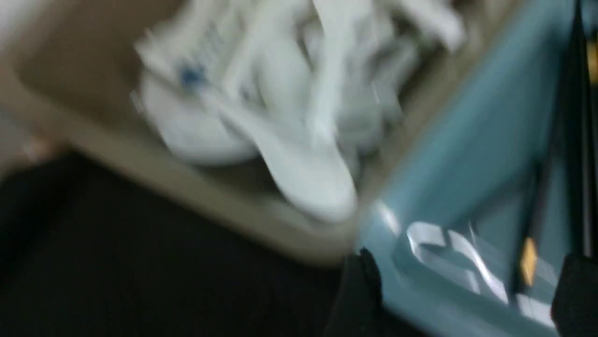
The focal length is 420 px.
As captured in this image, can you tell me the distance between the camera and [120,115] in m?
0.291

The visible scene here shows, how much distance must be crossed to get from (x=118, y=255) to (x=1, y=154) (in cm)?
10.8

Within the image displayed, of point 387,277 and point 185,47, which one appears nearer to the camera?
point 387,277

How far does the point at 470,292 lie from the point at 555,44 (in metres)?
0.169

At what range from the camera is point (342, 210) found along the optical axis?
0.192 meters

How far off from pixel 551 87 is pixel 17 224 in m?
0.365

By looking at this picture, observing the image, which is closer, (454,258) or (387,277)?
(387,277)

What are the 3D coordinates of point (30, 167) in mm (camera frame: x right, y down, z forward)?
(-192, -6, 295)

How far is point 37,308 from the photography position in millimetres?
278

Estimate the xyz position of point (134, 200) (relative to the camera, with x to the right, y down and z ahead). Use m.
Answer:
(-0.117, 0.016, 0.286)

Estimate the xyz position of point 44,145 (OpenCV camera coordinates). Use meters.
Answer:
(-0.184, -0.022, 0.297)

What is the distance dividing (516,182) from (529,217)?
0.074ft

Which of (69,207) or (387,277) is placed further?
(69,207)

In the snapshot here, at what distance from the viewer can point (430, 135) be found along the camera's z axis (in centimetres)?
20.1

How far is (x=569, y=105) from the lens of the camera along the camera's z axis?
264 millimetres

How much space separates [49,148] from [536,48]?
13.20 inches

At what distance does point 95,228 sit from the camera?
0.935ft

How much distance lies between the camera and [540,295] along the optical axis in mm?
246

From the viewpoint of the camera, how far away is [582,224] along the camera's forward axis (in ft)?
0.815

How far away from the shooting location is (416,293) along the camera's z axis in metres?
0.174
